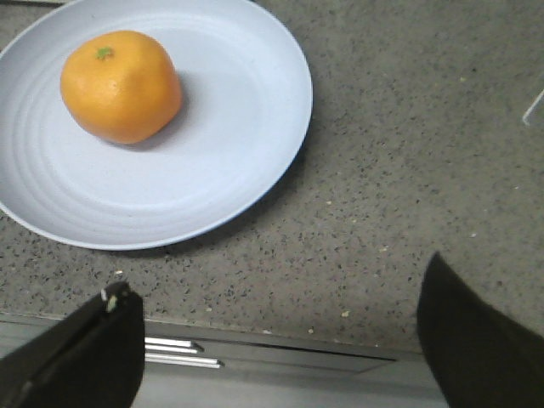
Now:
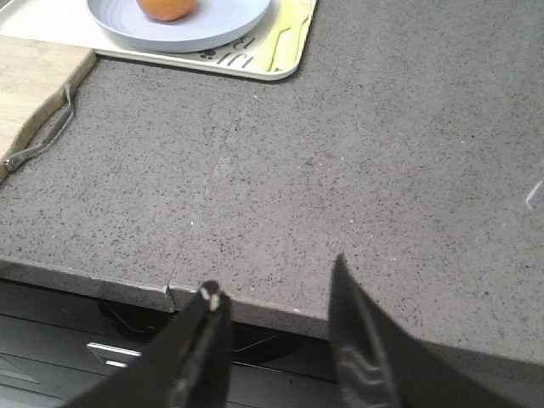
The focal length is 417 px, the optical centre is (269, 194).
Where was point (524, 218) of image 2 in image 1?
[542, 177]
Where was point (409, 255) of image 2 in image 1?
[402, 242]
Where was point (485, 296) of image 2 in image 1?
[498, 287]
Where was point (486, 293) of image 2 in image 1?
[499, 283]
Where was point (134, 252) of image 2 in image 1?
[54, 275]
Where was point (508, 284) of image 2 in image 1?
[525, 267]
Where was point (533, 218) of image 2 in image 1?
out of view
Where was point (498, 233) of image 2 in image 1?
[510, 200]
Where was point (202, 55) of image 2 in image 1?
out of view
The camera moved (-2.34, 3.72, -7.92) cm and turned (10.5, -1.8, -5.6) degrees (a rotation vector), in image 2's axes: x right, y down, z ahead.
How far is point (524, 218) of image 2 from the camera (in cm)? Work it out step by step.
In image 1: (542, 177)
Lens distortion: small
With the camera's turn undone = (542, 177) rotated by (-10.5, 1.8, 5.6) degrees = (562, 283)
Parallax in y = 283 - 218 = 65 px
Pixels from centre = 283 - 194 = 89 px
Depth = (focal length * move down - pixels from centre * move ahead) / parallax = (417 * 3.72 - 89 * (-7.92)) / 65 = (1551.24 - (-704.88)) / 65 = 2256.12 / 65 = 34.7 cm
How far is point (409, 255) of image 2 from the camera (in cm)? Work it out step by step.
In image 1: (402, 242)
Lens distortion: small
With the camera's turn undone = (402, 242) rotated by (-10.5, 1.8, 5.6) degrees = (413, 337)
Parallax in y = 337 - 255 = 82 px
Pixels from centre = 337 - 194 = 143 px
Depth = (focal length * move down - pixels from centre * move ahead) / parallax = (417 * 3.72 - 143 * (-7.92)) / 82 = (1551.24 - (-1132.56)) / 82 = 2683.8 / 82 = 32.7 cm
